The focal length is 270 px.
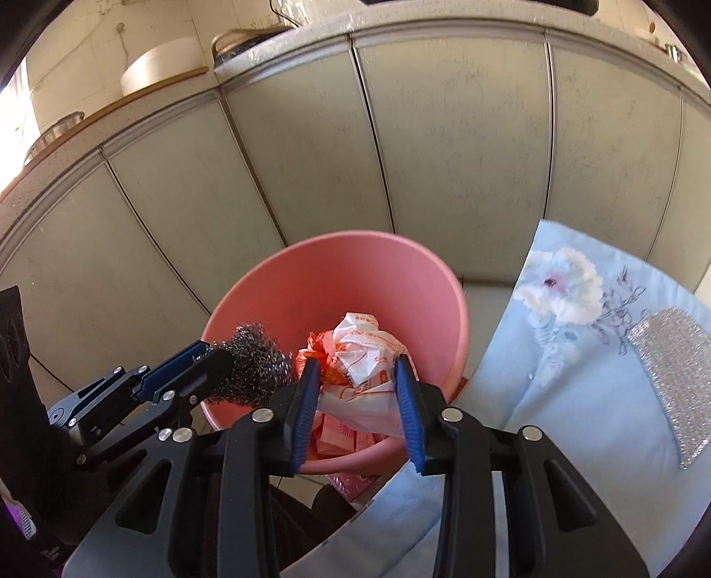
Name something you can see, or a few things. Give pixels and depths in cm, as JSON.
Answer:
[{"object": "pale blue floral cloth", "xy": [555, 378], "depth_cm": 12.9}, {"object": "crumpled white-and-orange bag", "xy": [365, 351], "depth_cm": 11.9}]

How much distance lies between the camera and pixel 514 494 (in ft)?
0.172

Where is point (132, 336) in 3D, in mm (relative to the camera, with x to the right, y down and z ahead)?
(-460, 89, 419)

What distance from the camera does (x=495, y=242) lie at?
63.8 centimetres

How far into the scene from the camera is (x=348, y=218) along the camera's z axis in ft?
2.429

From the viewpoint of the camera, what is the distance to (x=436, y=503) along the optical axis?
104mm

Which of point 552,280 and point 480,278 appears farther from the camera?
point 480,278

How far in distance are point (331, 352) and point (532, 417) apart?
12.2cm

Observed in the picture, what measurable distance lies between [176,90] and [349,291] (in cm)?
60.9

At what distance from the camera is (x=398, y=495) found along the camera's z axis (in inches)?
4.35

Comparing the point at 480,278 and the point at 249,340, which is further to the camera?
the point at 480,278

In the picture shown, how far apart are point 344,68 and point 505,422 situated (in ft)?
2.063

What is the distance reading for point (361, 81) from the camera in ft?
1.460

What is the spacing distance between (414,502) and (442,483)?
18mm

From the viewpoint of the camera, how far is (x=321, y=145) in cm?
59.1

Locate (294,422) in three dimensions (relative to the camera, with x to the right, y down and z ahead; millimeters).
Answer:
(-20, 41, 79)

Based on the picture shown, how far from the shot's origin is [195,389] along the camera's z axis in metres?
0.115
